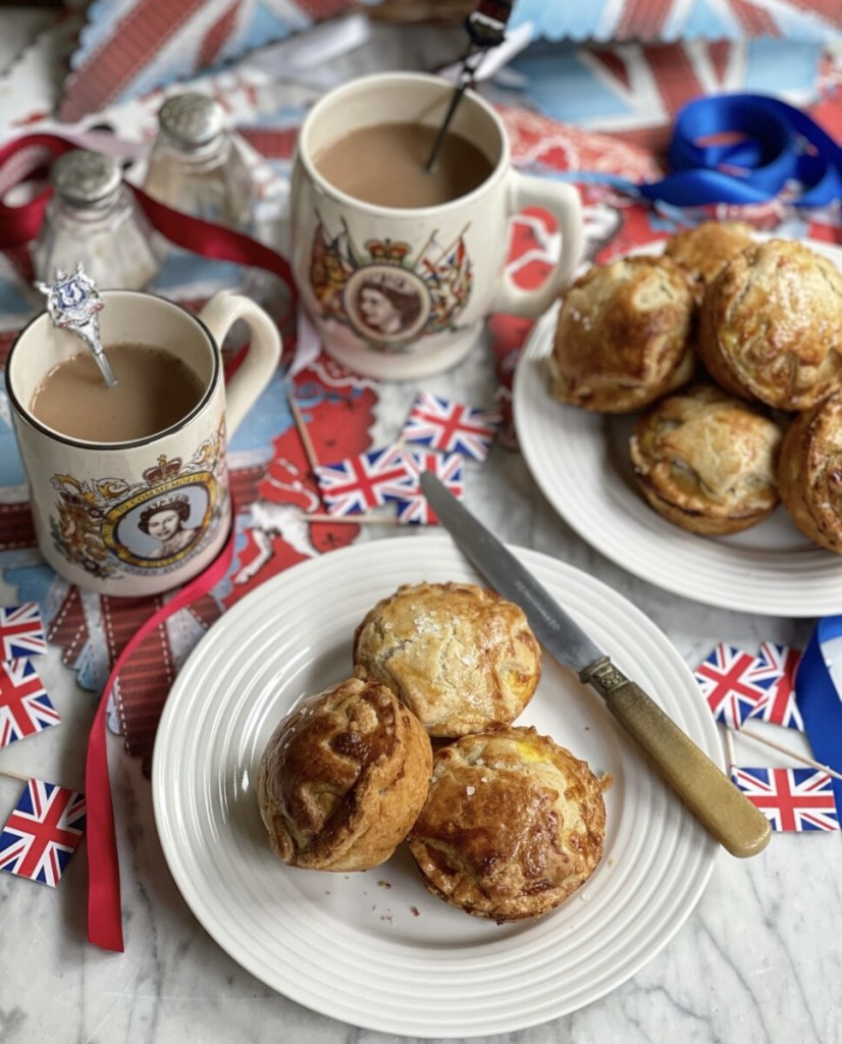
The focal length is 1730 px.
Prompt: Estimate the distance from the camera to the commemorative mug at (409, 242).
Response: approx. 70.8cm

Prompt: What's the end-to-end length of the butter knife at (609, 685)?
Response: approx. 18.8cm

Prompt: I'd like to know which is nearer the camera: the glass salt shaker at (96, 225) or the golden brown pastry pie at (510, 825).
Response: the golden brown pastry pie

Prompt: Teleop here, how wide is the decorative silver spoon at (79, 312) so I can set the jaws?
Response: approx. 1.9cm

Prompt: How wide is the golden brown pastry pie at (510, 825) from the gripper's point of view?
Response: approx. 6.9cm

Prompt: What does the glass salt shaker at (96, 225) measure across?
Response: approx. 5.3cm

